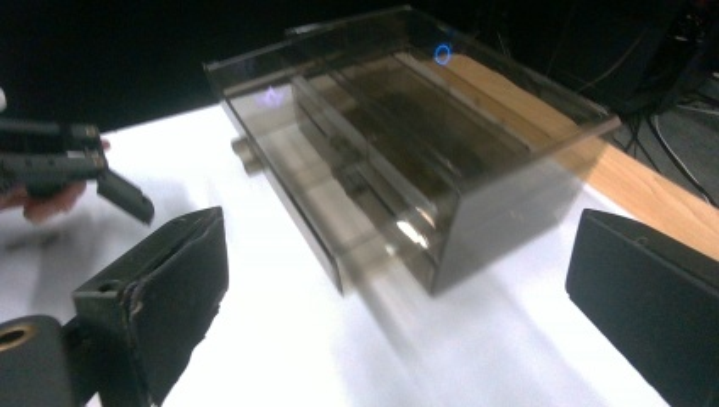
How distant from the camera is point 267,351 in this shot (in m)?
0.233

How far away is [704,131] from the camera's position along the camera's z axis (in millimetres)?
1409

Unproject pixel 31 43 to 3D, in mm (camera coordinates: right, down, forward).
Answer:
(-755, -369, 845)

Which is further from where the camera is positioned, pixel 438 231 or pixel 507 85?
pixel 507 85

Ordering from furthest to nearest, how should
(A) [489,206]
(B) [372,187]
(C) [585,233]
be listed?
1. (B) [372,187]
2. (A) [489,206]
3. (C) [585,233]

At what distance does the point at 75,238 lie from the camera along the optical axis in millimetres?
299

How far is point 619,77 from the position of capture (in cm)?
123.0

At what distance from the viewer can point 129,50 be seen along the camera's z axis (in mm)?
964

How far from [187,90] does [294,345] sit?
1.106 metres

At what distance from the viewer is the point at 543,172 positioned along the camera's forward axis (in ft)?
0.709

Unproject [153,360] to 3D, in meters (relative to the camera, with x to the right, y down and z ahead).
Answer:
(-0.034, 0.026, 0.061)

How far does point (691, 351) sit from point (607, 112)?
214 mm

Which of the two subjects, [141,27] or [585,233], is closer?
[585,233]

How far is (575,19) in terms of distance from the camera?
123.0cm

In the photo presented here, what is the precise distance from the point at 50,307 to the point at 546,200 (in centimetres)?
35.4

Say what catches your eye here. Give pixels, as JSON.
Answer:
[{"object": "box", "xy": [407, 161]}]

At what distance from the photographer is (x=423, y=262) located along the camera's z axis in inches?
9.71

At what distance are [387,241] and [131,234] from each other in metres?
0.225
